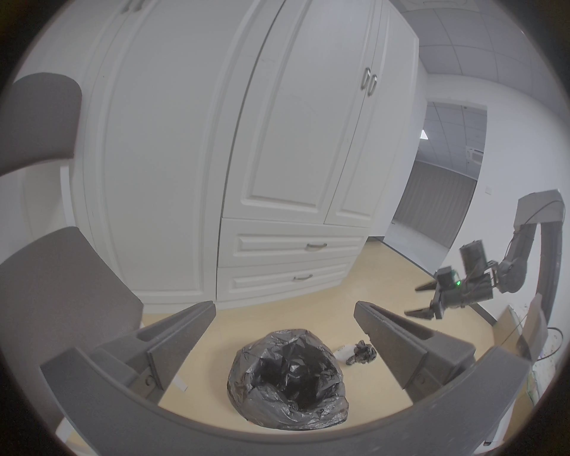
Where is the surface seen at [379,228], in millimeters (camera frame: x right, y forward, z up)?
(1392, 2051, 5)

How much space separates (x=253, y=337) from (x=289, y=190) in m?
0.584

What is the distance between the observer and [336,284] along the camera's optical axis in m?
0.957

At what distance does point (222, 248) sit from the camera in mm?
468

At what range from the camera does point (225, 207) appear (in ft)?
1.363

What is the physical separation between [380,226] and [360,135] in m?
1.931

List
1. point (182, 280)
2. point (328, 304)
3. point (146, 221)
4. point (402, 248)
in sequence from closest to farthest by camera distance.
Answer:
1. point (146, 221)
2. point (182, 280)
3. point (328, 304)
4. point (402, 248)

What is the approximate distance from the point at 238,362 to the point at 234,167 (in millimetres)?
483

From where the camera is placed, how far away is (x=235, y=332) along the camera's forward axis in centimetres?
53.7

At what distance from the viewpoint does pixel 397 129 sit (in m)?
0.573

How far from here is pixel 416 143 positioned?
1623 mm

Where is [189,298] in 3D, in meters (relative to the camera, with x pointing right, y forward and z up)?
(-0.362, 0.496, -0.267)

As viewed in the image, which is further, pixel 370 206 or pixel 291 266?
pixel 370 206

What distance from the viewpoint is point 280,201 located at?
0.488 meters

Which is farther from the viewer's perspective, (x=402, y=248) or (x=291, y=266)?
(x=402, y=248)

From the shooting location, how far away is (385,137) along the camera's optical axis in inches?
22.06

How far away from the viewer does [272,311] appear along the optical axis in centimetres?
68.4

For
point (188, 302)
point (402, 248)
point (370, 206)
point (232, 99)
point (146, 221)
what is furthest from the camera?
point (402, 248)

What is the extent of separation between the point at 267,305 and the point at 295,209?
49.5cm

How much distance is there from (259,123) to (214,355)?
751 millimetres

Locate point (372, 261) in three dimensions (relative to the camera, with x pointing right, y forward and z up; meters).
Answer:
(0.936, 1.502, -0.350)

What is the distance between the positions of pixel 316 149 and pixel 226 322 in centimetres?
74.5

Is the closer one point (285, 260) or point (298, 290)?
point (285, 260)
